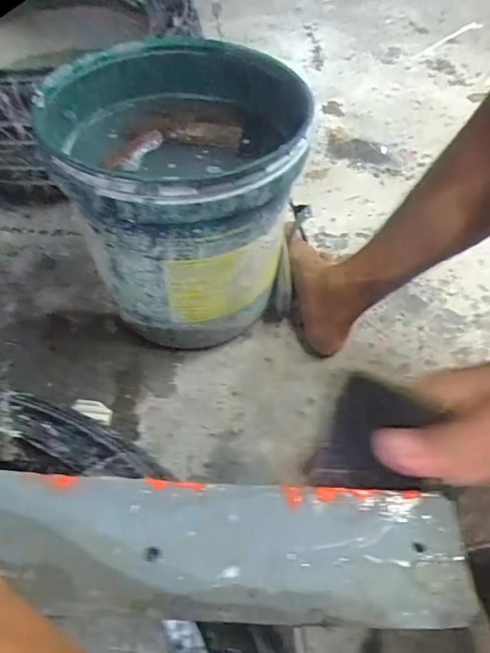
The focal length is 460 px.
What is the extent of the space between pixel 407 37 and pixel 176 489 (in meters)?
1.579

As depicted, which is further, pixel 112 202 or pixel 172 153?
pixel 172 153

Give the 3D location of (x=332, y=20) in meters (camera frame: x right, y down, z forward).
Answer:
(0.285, -0.996, 1.507)

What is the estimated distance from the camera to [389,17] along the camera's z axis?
60.02 inches

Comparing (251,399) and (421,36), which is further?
(421,36)

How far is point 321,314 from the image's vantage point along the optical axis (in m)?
0.665

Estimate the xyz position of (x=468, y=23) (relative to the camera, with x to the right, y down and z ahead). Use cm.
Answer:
(71.7, -97.1, 148.3)

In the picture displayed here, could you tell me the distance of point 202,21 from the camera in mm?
1599

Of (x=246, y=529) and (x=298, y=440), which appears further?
(x=298, y=440)

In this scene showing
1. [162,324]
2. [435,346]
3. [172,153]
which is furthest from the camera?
[435,346]

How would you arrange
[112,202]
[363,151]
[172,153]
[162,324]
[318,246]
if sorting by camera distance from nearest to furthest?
[112,202], [172,153], [162,324], [318,246], [363,151]

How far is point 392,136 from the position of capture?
1.067 metres

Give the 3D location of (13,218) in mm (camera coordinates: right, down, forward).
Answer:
(-445, -206, 889)

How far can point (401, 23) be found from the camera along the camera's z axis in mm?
1471

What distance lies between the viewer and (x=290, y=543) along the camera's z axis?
8.69 inches

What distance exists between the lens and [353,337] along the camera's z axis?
716mm

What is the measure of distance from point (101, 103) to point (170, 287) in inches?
10.78

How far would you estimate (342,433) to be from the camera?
62.3cm

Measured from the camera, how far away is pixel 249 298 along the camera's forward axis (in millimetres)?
647

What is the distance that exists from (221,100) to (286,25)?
3.760ft

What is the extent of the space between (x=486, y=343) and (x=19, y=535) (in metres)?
0.702

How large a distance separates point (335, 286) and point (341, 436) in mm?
204

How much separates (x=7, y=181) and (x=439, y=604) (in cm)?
93.4
